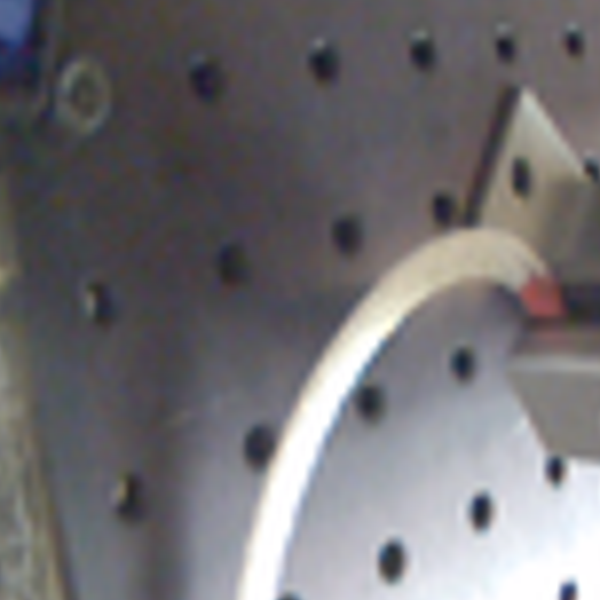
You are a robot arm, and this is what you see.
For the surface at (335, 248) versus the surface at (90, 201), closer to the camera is the surface at (90, 201).
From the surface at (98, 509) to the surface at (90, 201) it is 3.7 cm.
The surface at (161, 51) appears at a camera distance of 13.9 cm.
